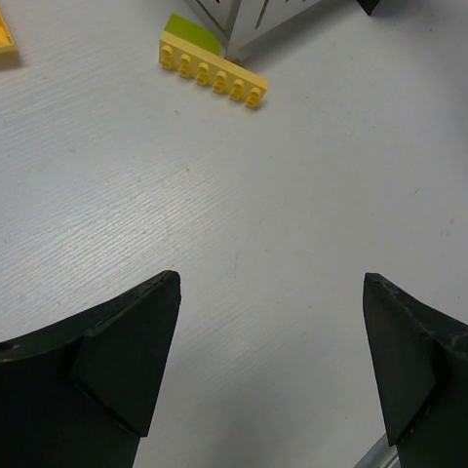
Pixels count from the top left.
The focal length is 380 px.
**Question:** Give the horizontal offset in the image from the fingertips to the lime green lego at pixel (178, 26).
**Answer:** left: 8.3 cm

**Question:** What's the approach distance from the fingertips to the lime green lego at pixel (178, 26)?
**Answer:** 25.3 cm

